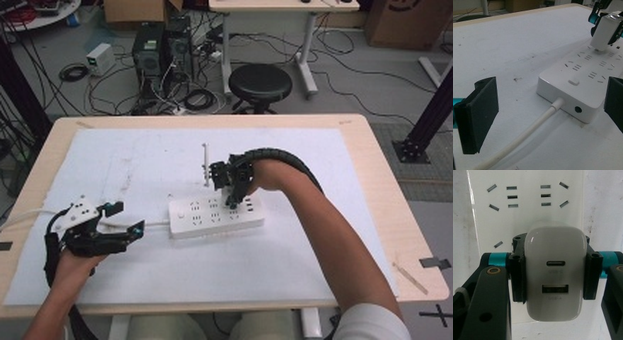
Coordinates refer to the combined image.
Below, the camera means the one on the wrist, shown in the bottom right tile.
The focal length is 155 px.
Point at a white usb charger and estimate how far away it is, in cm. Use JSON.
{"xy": [555, 276], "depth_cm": 7.9}
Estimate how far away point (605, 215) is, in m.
0.156
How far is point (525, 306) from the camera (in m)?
0.138
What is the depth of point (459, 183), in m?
0.134
